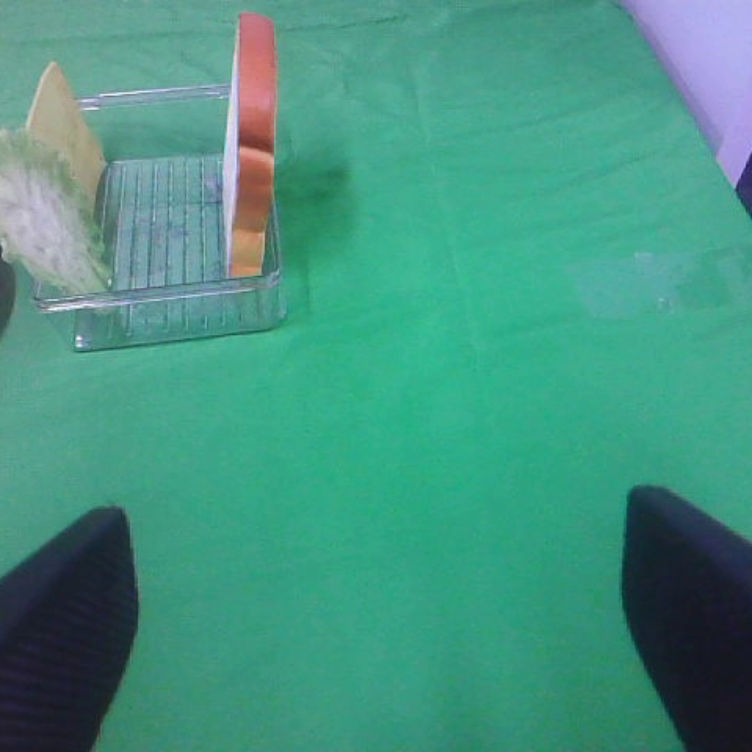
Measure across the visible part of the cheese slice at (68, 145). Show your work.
Actual size ≈ 8.0 cm
Edge pixels: (38, 88), (95, 195)
Size in the image = √((95 − 38)² + (195 − 88)²) = 121 px
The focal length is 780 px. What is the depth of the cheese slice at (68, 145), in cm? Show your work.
Distance from the camera = focal length × actual size / size in the image = 780 × 8.0 / 121 = 51.6 cm
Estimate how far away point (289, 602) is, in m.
0.357
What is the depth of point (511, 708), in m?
0.329
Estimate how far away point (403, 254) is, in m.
0.499
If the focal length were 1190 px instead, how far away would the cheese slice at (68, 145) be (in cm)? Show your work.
Distance from the camera = focal length × actual size / size in the image = 1190 × 8.0 / 121 = 78.7 cm
